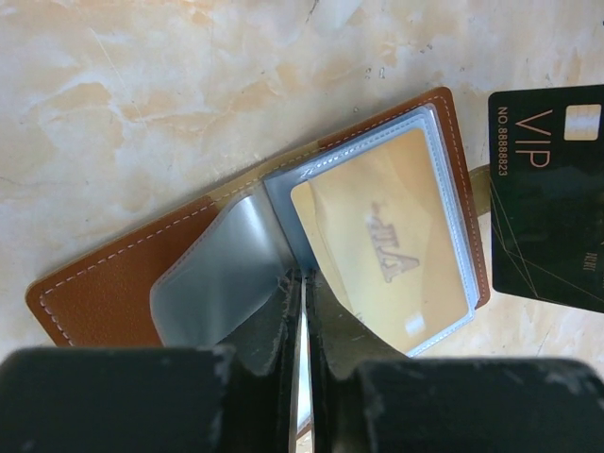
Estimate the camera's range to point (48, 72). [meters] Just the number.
0.107
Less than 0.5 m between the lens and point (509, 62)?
Yes
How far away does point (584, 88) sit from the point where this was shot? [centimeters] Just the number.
11.5
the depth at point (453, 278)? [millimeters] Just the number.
164
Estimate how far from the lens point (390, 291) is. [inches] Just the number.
6.1
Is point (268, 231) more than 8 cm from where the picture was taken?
Yes
